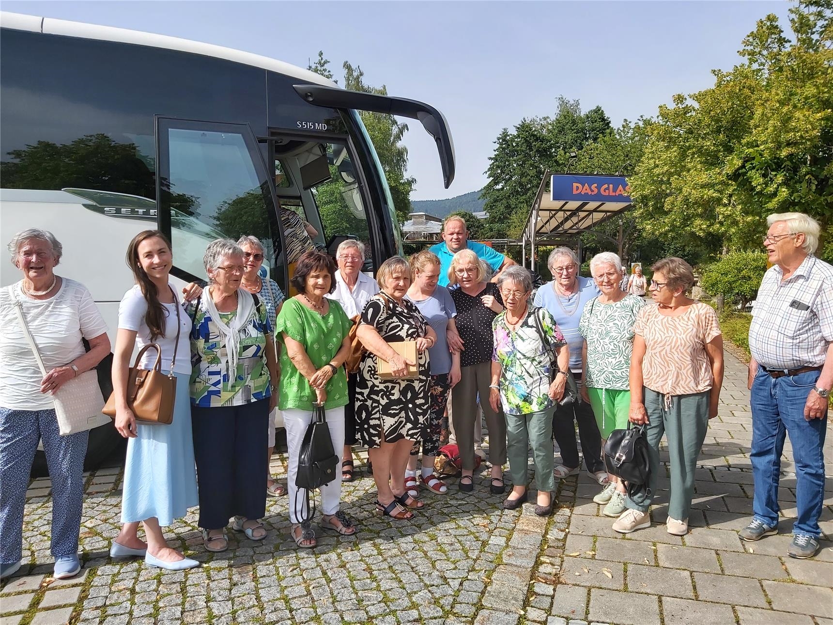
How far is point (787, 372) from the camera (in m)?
3.586
